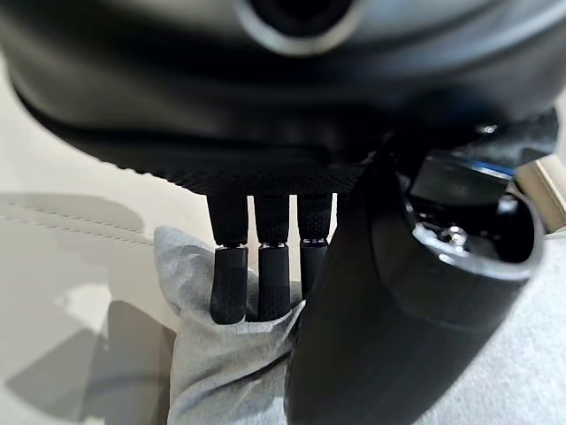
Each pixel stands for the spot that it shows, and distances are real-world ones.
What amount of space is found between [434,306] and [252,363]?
0.080 metres

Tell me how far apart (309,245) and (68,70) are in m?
0.108

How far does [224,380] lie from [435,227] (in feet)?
0.329

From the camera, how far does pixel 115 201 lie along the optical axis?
0.677 ft

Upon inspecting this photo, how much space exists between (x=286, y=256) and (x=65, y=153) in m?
0.177

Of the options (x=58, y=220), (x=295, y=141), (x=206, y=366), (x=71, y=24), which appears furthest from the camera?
(x=58, y=220)

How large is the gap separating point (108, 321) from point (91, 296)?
20mm

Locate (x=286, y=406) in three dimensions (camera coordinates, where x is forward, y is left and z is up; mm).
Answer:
(101, 4, -69)

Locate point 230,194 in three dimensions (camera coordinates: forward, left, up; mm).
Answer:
(100, 25, 11)

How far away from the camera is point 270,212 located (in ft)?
0.423

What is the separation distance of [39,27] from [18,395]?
0.174 metres

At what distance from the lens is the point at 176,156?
67mm

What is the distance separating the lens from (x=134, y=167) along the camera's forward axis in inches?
2.81

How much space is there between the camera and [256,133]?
0.197ft

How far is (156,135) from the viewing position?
0.061 metres

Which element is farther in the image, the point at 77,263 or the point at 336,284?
the point at 77,263

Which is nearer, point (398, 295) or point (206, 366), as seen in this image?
point (398, 295)

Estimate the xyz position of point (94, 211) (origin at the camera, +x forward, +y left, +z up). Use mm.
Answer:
(191, 143, 8)

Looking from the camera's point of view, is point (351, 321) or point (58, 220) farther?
point (58, 220)

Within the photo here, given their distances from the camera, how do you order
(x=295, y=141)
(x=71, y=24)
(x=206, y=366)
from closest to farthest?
1. (x=71, y=24)
2. (x=295, y=141)
3. (x=206, y=366)

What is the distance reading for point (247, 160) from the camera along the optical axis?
0.070m

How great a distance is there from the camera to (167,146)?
64 mm

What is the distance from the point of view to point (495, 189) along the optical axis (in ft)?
0.199
